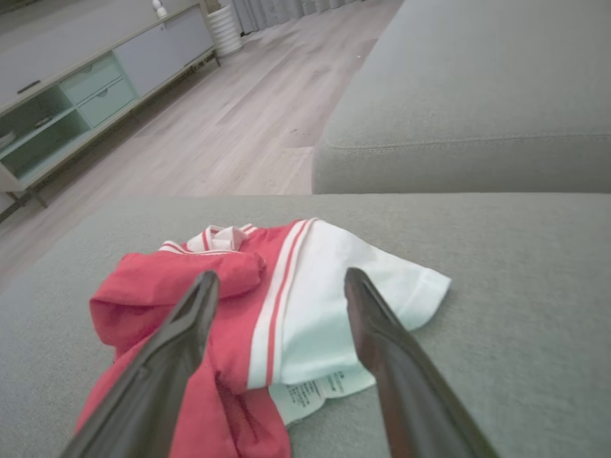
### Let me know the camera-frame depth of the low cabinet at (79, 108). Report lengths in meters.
That's 1.810m.

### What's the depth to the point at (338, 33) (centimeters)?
I'd say 248.2cm.

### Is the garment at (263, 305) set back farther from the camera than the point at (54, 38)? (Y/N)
N.

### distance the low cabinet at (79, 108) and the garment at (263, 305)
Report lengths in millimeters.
About 2233mm.

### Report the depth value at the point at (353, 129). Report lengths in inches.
Roughly 20.6in.

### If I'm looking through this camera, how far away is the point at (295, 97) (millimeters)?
Close to 1728mm.

